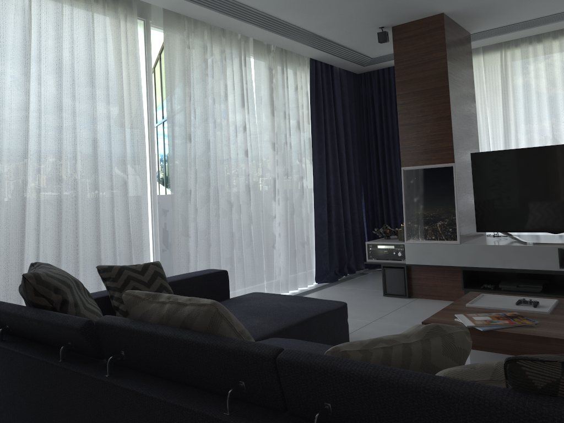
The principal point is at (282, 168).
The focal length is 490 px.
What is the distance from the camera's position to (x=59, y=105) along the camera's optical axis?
3215 millimetres

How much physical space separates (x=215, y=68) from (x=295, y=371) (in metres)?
3.60

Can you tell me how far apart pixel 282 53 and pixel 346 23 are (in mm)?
920

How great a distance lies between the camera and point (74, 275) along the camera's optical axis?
10.6 feet

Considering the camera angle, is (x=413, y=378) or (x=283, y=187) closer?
(x=413, y=378)

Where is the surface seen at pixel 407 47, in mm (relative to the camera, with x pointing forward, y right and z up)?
(4534, 1173, 1122)

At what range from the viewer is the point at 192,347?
1415mm

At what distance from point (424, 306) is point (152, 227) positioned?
236 cm

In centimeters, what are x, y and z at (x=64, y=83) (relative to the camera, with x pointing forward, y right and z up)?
(333, -149, 58)

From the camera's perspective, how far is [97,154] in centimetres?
340

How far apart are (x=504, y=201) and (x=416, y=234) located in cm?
80

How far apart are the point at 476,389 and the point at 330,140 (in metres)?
4.94

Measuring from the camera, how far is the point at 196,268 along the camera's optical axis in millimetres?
4011

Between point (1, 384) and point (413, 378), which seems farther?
point (1, 384)

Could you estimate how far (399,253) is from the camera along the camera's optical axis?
4.56 m

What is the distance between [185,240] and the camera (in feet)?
12.9

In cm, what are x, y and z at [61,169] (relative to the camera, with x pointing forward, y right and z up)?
(319, -144, -1)

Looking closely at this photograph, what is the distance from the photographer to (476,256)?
4.08 metres

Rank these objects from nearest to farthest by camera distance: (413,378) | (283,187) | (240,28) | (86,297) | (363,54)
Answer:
(413,378), (86,297), (240,28), (283,187), (363,54)

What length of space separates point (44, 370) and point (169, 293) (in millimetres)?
1064

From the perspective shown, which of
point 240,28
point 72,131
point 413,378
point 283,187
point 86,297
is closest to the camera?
point 413,378

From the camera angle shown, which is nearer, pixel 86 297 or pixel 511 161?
pixel 86 297

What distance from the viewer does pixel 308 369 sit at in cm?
117
